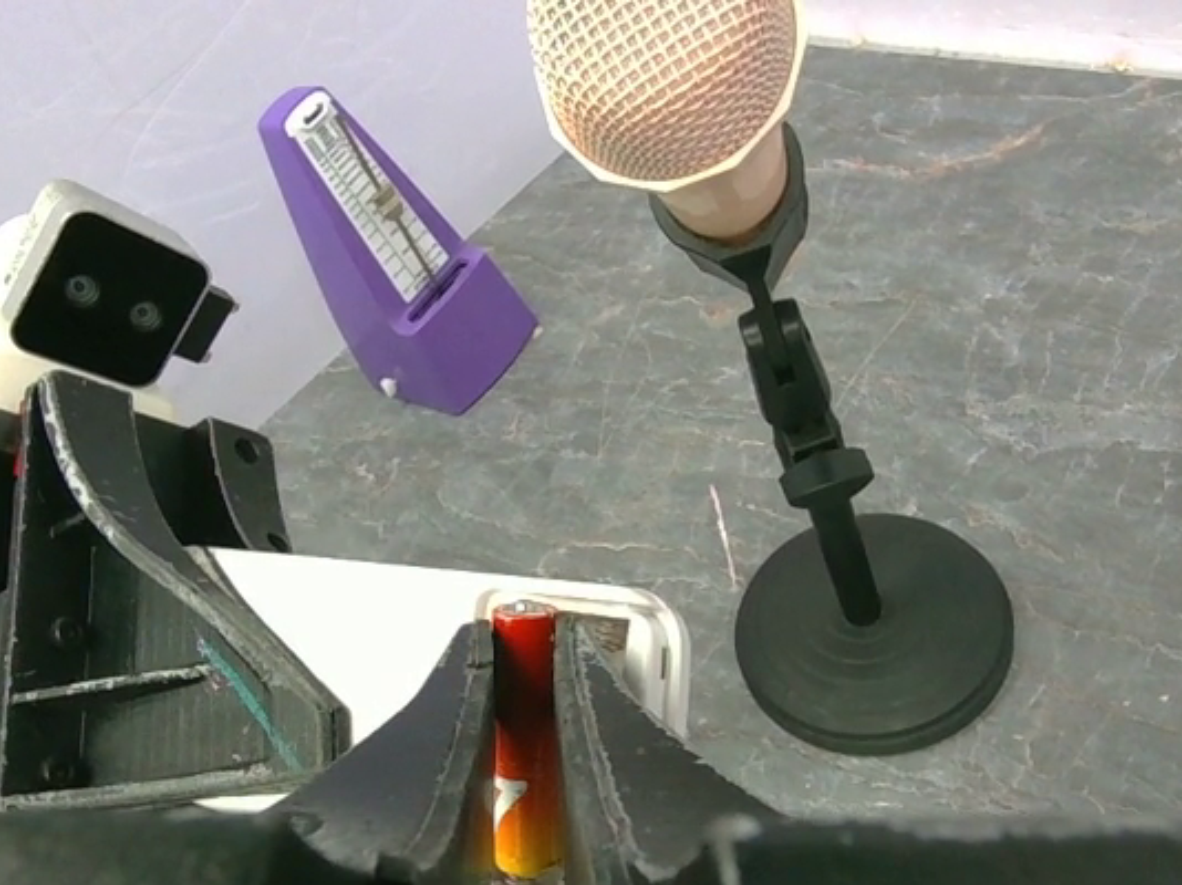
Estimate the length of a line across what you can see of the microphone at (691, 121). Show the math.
Actual size ≈ 4.2 cm
Endpoints: (547, 121), (782, 121)
Apparent size = 782 - 547 = 235 px
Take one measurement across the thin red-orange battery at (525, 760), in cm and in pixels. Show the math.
Actual size ≈ 4.2 cm
Endpoints: (519, 602), (530, 876)
Apparent size = √((530 - 519)² + (876 - 602)²) = 274 px
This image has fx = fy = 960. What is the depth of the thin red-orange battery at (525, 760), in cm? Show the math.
Distance = focal length × actual size / apparent size = 960 × 4.2 / 274 = 14.7 cm
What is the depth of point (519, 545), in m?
0.53
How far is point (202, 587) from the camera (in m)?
0.19
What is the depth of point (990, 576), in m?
0.40
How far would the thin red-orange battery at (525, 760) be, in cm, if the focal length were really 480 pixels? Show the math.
Distance = focal length × actual size / apparent size = 480 × 4.2 / 274 = 7.4 cm
